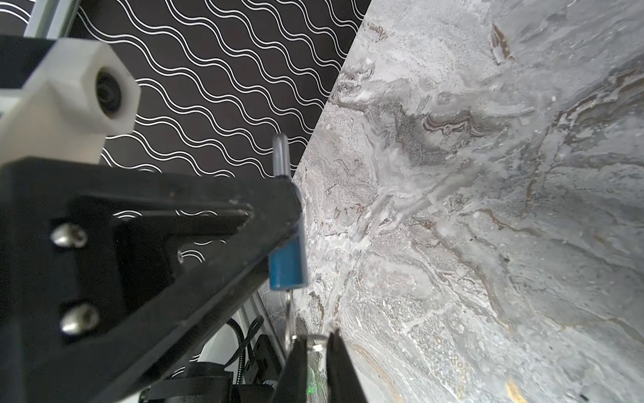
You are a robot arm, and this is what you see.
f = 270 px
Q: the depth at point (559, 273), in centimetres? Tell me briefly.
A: The distance from the camera to point (559, 273) is 17.6 cm.
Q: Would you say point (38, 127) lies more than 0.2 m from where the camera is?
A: No
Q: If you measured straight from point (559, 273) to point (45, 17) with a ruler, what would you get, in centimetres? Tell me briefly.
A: The Euclidean distance from point (559, 273) to point (45, 17) measures 58.4 cm.
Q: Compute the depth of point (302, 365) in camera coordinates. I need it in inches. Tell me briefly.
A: From the lens, point (302, 365) is about 3.1 in away.
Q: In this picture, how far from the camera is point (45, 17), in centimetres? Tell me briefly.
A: The z-distance from the camera to point (45, 17) is 32.9 cm.
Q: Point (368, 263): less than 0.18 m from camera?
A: No
